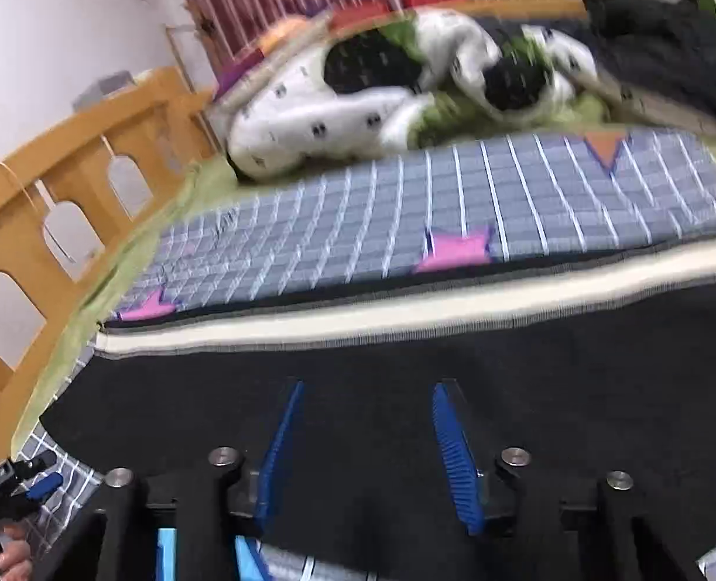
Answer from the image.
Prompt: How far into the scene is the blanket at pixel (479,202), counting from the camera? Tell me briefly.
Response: Roughly 41.9 centimeters from the viewpoint.

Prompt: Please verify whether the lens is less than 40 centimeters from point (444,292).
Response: yep

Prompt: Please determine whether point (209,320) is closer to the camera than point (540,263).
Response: nope

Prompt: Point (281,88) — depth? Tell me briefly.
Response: The camera is 58.4 centimeters from point (281,88).

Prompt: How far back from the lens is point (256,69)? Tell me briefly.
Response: Approximately 61.8 centimeters.

